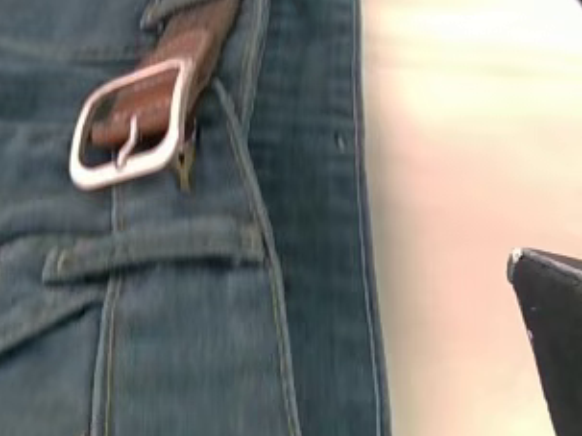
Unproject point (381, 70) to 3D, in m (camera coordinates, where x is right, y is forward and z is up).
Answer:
(0.035, 0.310, 0.059)

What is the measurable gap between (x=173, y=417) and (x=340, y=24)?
0.19 metres

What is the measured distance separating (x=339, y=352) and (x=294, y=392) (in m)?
0.02

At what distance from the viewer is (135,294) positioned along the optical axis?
0.641 ft

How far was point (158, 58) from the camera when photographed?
0.26 meters

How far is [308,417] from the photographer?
0.18m

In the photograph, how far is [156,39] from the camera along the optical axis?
0.956 ft

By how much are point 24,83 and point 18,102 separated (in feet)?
0.04

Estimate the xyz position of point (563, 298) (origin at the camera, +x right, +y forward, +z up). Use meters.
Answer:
(0.032, 0.094, -0.010)

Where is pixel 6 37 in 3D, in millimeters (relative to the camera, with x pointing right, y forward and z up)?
(-114, 292, 72)

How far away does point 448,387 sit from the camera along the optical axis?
0.19 m

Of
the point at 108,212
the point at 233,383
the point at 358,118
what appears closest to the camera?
the point at 233,383

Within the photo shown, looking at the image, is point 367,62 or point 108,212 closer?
point 108,212

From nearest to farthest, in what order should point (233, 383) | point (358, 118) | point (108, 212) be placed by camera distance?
point (233, 383) → point (108, 212) → point (358, 118)

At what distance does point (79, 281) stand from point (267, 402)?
62 mm

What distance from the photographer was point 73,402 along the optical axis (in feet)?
0.57

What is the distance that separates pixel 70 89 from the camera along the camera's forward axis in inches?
10.71

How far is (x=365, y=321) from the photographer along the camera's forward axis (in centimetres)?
20.4

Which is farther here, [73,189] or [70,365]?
[73,189]

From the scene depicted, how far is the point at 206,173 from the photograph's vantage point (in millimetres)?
222

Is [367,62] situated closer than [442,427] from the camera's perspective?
No

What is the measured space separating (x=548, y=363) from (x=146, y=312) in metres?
0.12

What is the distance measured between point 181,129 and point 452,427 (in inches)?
4.32
